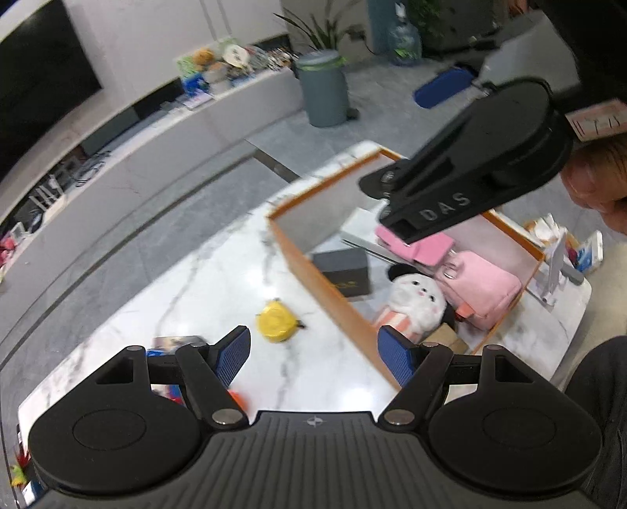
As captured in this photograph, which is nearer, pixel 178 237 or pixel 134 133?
pixel 178 237

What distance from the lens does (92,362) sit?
1.335 ft

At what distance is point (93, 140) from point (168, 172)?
0.535 meters

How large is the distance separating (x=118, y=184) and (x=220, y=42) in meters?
0.970

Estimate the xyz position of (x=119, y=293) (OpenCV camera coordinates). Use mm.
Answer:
(-819, 128, 1033)

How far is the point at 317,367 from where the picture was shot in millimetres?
347

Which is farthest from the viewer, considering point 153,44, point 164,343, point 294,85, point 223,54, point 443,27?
point 443,27

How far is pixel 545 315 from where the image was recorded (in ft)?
1.032

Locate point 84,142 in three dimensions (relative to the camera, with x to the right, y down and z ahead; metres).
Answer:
(-1.276, -0.668, 1.151)

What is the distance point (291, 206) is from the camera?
1.264 ft

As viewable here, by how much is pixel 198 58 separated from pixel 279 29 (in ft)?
1.868

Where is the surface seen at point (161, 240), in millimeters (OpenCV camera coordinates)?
(-670, -98, 1161)

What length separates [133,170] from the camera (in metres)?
1.238

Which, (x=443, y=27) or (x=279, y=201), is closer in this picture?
(x=279, y=201)

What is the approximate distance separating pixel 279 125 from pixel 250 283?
1.392 meters

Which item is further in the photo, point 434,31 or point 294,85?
point 434,31

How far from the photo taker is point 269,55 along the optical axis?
1429mm

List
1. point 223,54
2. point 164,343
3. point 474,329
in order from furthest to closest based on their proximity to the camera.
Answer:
point 223,54 > point 164,343 > point 474,329

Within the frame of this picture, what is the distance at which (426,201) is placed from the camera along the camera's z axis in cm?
11.3

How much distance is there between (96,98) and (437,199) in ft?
5.675

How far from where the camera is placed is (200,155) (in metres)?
1.433

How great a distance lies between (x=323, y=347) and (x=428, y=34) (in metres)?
2.635

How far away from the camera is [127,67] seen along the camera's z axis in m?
1.038
